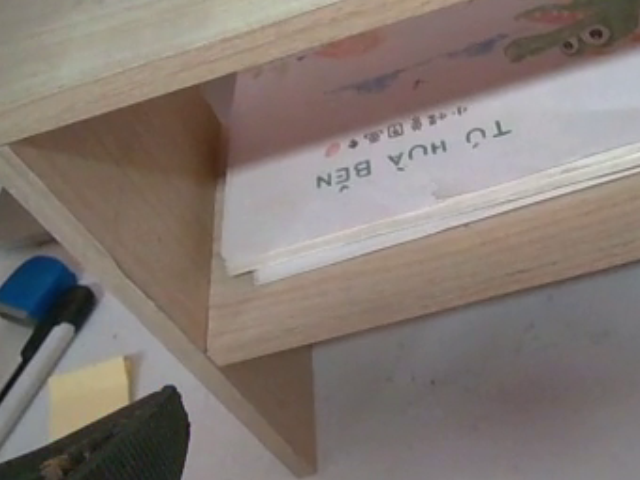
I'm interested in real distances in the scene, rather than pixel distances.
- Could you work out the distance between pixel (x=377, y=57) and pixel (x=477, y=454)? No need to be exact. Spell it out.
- two hundred two millimetres
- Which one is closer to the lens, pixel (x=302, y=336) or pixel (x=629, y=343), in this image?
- pixel (x=302, y=336)
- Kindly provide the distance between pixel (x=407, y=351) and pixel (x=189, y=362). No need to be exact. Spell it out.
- one hundred fifty-three millimetres
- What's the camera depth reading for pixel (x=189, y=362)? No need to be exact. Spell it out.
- three hundred eight millimetres
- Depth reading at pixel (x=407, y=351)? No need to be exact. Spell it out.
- four hundred twenty-one millimetres
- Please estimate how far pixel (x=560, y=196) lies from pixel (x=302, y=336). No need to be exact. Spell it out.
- one hundred seventeen millimetres
